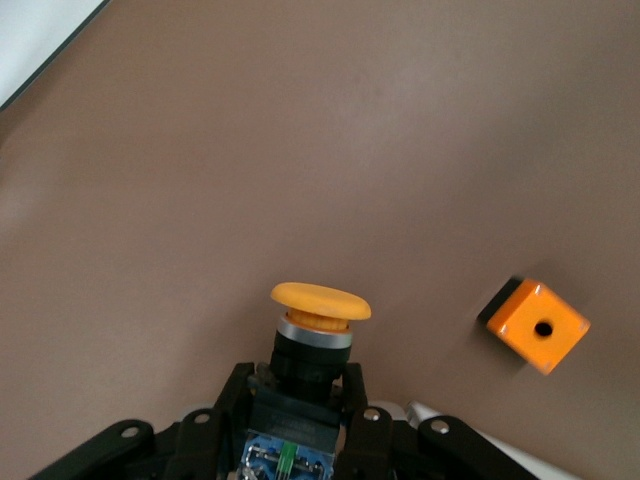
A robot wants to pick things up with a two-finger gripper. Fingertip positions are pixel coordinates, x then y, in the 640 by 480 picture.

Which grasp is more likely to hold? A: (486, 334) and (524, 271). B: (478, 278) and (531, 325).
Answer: A

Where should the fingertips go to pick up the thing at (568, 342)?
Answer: [[498, 343], [537, 279]]

